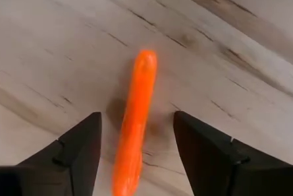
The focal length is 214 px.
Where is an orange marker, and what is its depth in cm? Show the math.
Pixel: (135, 122)
Opposite edges: (121, 124), (146, 128)
Apparent size = √((146 − 121)² + (128 − 124)²) = 25 px
Physical size ≈ 1.2 cm
Distance = focal length × physical size ÷ apparent size = 214 × 1.2 ÷ 25 = 10.3 cm
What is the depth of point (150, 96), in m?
0.103
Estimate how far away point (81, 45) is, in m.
0.104
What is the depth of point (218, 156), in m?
0.066
